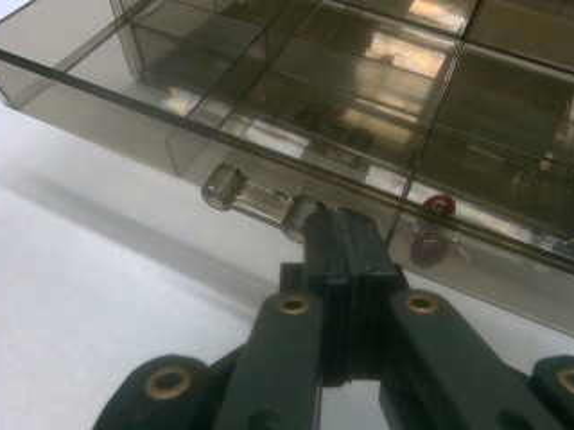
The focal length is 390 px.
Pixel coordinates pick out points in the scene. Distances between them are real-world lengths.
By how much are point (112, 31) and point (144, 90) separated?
0.103 feet

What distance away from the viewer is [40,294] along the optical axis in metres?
0.14

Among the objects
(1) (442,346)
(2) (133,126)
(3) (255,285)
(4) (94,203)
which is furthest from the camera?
(4) (94,203)

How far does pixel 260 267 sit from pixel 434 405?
0.10 metres

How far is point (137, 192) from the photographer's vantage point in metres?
0.17

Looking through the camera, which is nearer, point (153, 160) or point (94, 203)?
point (153, 160)

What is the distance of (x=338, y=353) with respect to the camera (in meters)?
0.08

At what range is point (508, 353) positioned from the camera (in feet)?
0.42

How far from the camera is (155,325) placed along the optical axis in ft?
0.45

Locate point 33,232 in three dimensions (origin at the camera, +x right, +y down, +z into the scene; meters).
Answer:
(-0.102, 0.007, 0.159)

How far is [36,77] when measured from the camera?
115mm

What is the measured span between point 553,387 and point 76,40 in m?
0.20

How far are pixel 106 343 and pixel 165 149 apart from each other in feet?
0.23

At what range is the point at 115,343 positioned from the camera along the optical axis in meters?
0.14

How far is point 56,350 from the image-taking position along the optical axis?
0.435ft

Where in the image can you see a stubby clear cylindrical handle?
[264, 199]

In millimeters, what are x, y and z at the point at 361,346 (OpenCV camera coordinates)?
(15, 27, 78)

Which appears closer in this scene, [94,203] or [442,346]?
[442,346]
